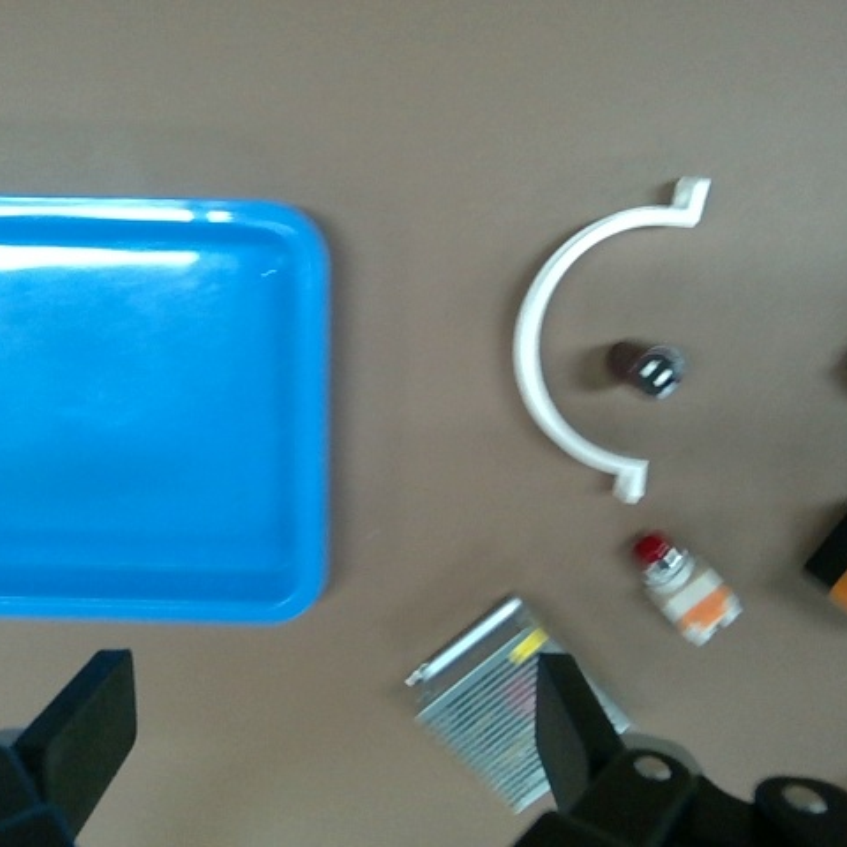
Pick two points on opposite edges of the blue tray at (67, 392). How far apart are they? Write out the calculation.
Real size ≈ 26.3 cm
Edges: (62, 614), (70, 200)
Apparent size = sqrt((70 - 62)^2 + (614 - 200)^2) = 414 px
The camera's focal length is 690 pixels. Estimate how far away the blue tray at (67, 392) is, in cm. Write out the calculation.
Distance = focal length * real size / apparent size = 690 * 26.3 / 414 = 43.8 cm
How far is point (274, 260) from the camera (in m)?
0.419
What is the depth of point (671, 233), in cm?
42.1
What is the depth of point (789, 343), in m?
0.438
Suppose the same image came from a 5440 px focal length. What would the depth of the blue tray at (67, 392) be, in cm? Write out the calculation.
Distance = focal length * real size / apparent size = 5440 * 26.3 / 414 = 345.6 cm
